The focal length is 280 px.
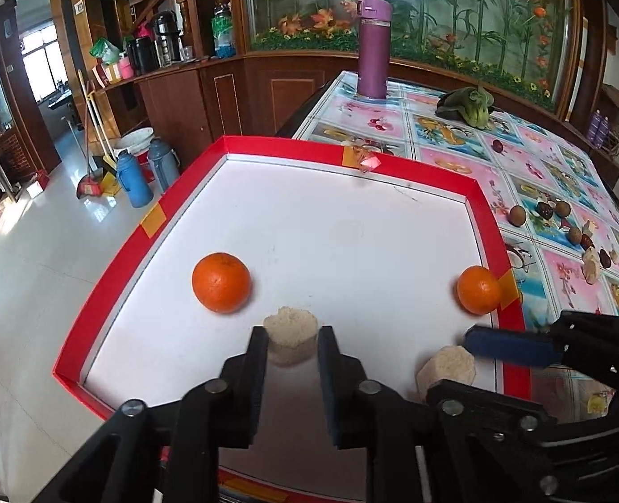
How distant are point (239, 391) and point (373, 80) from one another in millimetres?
562

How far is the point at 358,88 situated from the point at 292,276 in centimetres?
49.3

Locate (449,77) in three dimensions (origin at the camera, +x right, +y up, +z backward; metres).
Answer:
(0.677, 0.832, -0.989)

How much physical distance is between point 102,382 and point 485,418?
0.649 feet

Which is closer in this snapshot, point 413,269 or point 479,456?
point 479,456

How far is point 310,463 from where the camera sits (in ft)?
0.334

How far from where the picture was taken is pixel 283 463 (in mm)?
101

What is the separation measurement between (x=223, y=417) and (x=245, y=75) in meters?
1.518

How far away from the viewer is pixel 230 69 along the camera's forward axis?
1128 mm

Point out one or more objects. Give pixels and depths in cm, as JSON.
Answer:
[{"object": "red-rimmed white tray", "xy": [483, 205], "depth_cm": 20.4}]

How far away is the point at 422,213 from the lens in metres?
0.224

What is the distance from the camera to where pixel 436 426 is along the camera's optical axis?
0.198ft

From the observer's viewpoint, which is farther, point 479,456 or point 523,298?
point 523,298

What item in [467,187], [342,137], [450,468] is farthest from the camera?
[342,137]

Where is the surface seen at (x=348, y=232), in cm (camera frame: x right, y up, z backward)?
(2.9, 1.4, -20.2)

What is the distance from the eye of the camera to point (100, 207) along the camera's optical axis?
1.461 meters

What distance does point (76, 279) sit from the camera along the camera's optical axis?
3.477ft

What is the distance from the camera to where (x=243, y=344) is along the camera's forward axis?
0.141 meters
